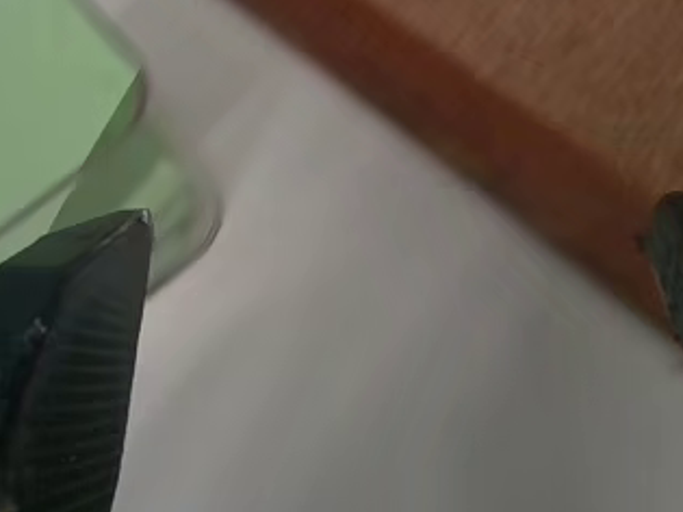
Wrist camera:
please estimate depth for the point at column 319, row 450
7.5 inches

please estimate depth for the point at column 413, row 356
7.6 inches

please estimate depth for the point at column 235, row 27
9.2 inches

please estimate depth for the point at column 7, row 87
7.6 inches

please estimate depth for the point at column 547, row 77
8.0 inches

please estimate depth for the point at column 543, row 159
7.7 inches

